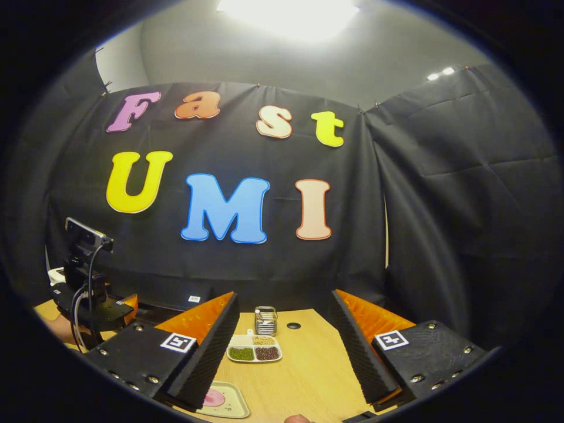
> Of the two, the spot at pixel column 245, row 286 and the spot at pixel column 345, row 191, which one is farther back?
The spot at pixel column 345, row 191, I'd say.
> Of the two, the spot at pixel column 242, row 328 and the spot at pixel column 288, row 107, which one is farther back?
The spot at pixel column 288, row 107, I'd say.
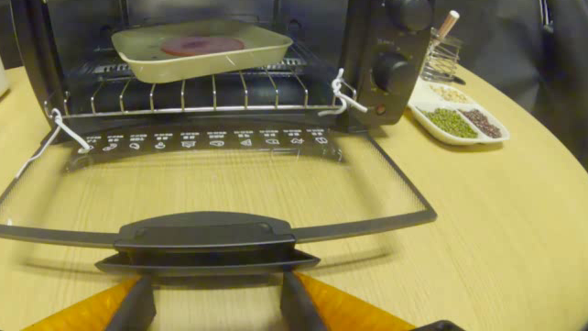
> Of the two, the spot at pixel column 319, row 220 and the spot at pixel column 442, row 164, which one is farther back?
The spot at pixel column 442, row 164, I'd say.
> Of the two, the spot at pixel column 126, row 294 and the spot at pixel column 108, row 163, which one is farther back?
The spot at pixel column 108, row 163, I'd say.
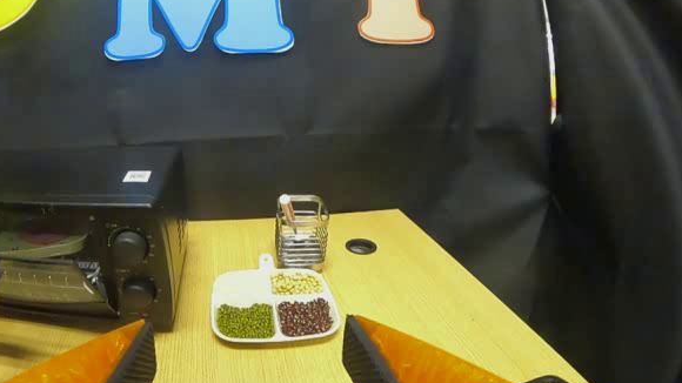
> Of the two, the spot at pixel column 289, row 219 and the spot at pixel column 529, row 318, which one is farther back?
The spot at pixel column 529, row 318, I'd say.
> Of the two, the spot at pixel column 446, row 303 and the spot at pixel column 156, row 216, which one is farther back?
The spot at pixel column 446, row 303, I'd say.
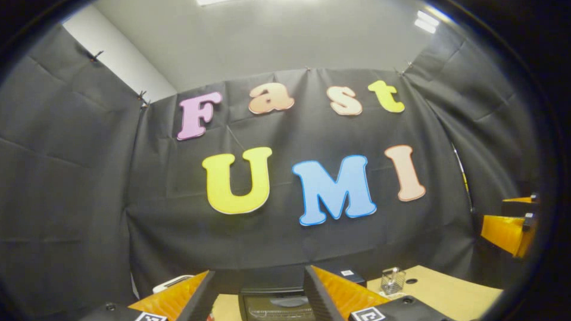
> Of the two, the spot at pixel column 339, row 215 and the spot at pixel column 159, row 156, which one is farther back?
The spot at pixel column 159, row 156, I'd say.
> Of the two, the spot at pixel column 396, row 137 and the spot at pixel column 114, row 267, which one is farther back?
The spot at pixel column 396, row 137, I'd say.
